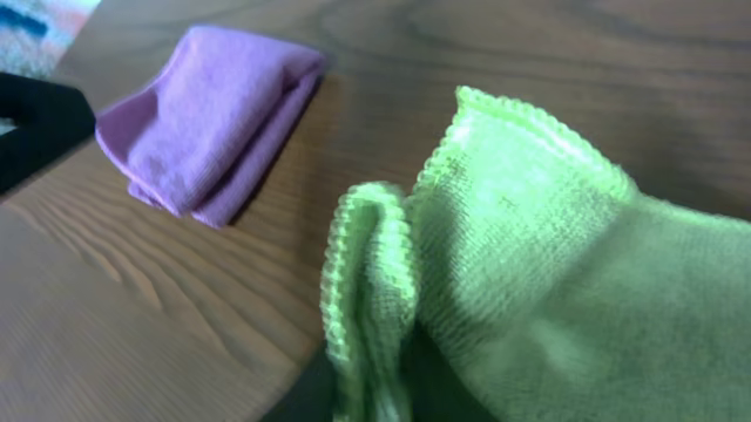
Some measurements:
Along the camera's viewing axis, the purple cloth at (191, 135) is 25.4 cm out.
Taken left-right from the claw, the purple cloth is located 12.2 cm to the left.
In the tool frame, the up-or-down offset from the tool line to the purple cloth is 1.1 cm up.
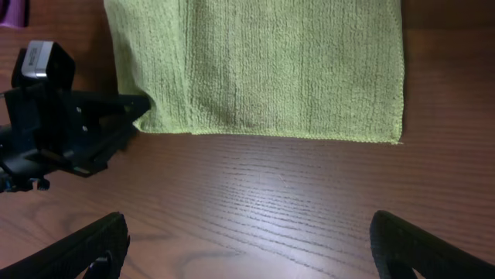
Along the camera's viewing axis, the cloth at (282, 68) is 20.7 cm out.
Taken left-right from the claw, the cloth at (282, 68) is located 3.0 cm to the right.
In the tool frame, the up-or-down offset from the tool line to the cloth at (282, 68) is 3.8 cm up.
